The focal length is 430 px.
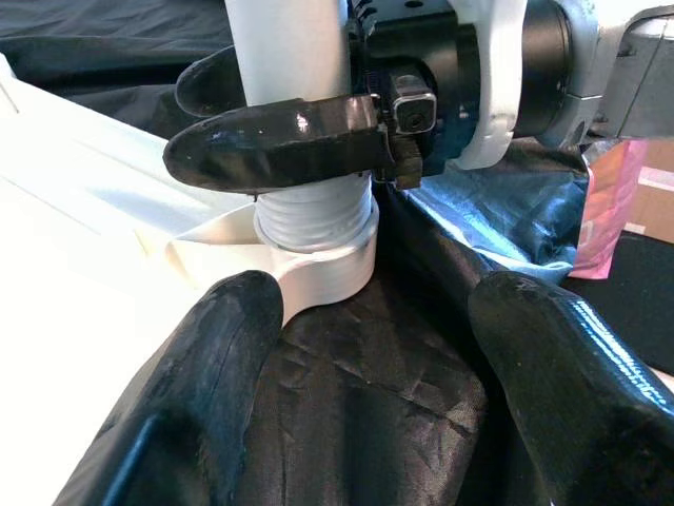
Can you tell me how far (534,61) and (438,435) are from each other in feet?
0.382

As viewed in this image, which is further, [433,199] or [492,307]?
[433,199]

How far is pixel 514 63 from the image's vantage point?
113mm

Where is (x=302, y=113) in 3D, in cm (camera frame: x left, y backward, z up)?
(1.0, -11.0, 3.7)

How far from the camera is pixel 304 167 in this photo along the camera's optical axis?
0.375ft

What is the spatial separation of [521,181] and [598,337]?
15.8 cm

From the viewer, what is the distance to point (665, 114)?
12.8 centimetres

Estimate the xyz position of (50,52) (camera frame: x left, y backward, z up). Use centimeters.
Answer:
(20.0, -28.4, 13.8)

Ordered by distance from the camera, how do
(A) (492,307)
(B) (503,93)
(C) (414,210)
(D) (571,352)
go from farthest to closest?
1. (C) (414,210)
2. (B) (503,93)
3. (A) (492,307)
4. (D) (571,352)

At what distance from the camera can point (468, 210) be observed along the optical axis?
0.186 m

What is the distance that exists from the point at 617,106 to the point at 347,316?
116 millimetres

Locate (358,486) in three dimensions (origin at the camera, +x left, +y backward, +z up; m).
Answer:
(-0.005, -0.124, -0.068)

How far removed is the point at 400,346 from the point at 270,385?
0.048 m

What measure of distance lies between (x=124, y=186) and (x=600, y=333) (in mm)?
207

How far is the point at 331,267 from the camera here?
0.155 meters

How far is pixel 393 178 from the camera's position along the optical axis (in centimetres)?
12.8

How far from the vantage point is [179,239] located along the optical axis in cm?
15.7

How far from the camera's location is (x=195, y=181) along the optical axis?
0.122 m

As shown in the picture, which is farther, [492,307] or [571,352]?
[492,307]

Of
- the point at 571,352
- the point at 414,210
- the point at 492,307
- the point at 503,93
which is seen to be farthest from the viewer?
the point at 414,210

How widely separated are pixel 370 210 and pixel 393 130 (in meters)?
0.049

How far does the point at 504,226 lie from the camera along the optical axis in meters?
0.189

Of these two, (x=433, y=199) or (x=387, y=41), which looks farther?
(x=433, y=199)
